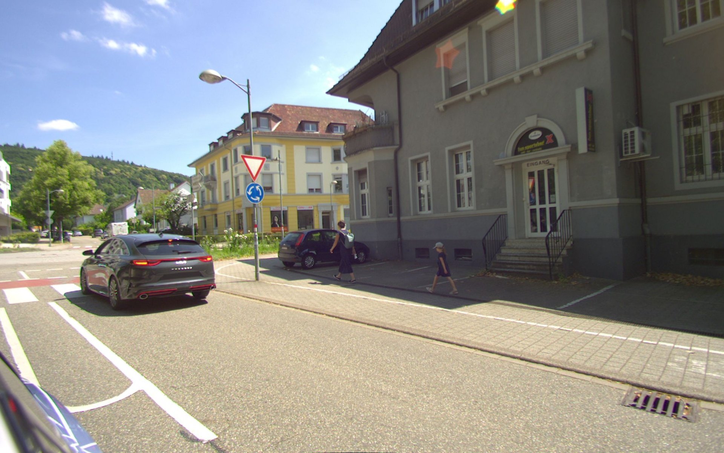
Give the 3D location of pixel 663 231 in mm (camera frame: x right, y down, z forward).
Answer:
(8008, 162, 9799)

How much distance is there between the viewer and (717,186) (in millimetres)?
8930

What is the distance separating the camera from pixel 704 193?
910cm

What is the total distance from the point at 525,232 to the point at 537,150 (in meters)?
2.41

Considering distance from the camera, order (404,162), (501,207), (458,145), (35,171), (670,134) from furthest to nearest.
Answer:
(35,171)
(404,162)
(458,145)
(501,207)
(670,134)

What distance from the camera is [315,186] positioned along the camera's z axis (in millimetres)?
42826

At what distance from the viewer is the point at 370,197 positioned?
16.4m

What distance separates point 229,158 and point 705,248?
140 feet

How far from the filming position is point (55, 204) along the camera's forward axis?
47535 mm

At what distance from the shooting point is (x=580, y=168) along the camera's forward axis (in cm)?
1001

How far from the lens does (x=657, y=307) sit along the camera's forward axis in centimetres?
664

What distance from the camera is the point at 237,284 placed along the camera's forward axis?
1043 cm

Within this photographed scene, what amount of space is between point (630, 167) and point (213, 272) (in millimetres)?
10414

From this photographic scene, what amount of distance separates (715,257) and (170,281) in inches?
484

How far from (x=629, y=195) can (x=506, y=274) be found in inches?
142

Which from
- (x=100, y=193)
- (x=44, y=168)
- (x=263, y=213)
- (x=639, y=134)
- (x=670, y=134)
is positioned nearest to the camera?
(x=639, y=134)

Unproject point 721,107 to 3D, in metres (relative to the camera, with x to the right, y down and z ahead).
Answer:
(8.76, -2.74, 9.02)

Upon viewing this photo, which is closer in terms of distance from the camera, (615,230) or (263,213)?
(615,230)

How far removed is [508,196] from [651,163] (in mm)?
3610

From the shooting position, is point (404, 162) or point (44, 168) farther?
point (44, 168)

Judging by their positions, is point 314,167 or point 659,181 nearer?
point 659,181

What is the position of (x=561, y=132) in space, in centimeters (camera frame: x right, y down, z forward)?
(566, -248, 1037)

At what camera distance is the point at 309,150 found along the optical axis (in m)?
42.8
